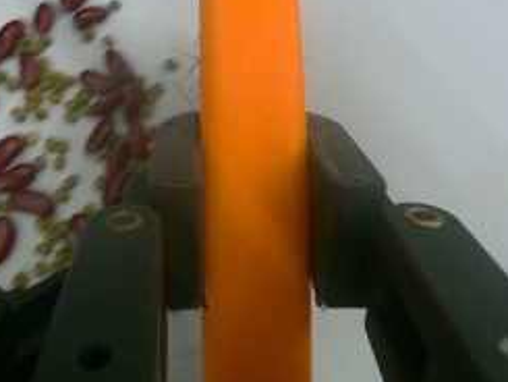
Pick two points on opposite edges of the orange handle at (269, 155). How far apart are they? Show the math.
Physical size ~ 2.0 cm
Edges: (204, 156), (305, 155)
Size in pixels = sqrt((305 - 204)**2 + (156 - 155)**2) = 101 px
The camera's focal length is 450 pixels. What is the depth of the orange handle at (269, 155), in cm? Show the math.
Depth = focal length * physical size / size in pixels = 450 * 2.0 / 101 = 8.9 cm
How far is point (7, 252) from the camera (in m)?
0.153
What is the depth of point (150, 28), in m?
0.188
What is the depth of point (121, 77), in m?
0.179
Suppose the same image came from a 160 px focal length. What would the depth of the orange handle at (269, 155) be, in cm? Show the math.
Depth = focal length * physical size / size in pixels = 160 * 2.0 / 101 = 3.2 cm
